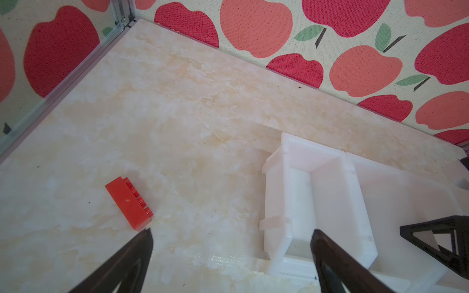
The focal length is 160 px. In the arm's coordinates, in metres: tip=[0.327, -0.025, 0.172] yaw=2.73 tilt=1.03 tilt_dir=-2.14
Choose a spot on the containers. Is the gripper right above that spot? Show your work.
Containers: at (277, 198)
Going straight down, the gripper lands at: (199, 244)
Error right in the picture ~ 0.099 m
Error up in the picture ~ 0.052 m
Picture right, in the arm's axes = (cos(yaw), sin(yaw)) = (cos(2.73), sin(2.73)) = (-0.916, 0.400)
Picture up, in the arm's axes = (-sin(yaw), cos(yaw)) = (-0.400, -0.916)
Move = error right * picture right + error up * picture up = 0.099 * (-0.916, 0.400) + 0.052 * (-0.400, -0.916) = (-0.111, -0.008) m
Target = tip + move = (0.327, -0.025) + (-0.111, -0.008) = (0.216, -0.033) m
Length of the move = sqrt((-0.111)**2 + (-0.008)**2) = 0.111 m
Lined up (within 0.02 m)? 0.111 >= 0.02, so no
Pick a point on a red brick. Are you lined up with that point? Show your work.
Red brick: at (128, 203)
Going straight down, the gripper lands at: (199, 244)
Error right in the picture ~ -0.094 m
Error up in the picture ~ 0.042 m
Picture right, in the arm's axes = (cos(yaw), sin(yaw)) = (cos(2.73), sin(2.73)) = (-0.916, 0.400)
Picture up, in the arm's axes = (-sin(yaw), cos(yaw)) = (-0.400, -0.916)
Move = error right * picture right + error up * picture up = -0.094 * (-0.916, 0.400) + 0.042 * (-0.400, -0.916) = (0.069, -0.076) m
Target = tip + move = (0.327, -0.025) + (0.069, -0.076) = (0.396, -0.101) m
Length of the move = sqrt(0.069**2 + (-0.076)**2) = 0.103 m
Lined up (within 0.02 m)? 0.103 >= 0.02, so no
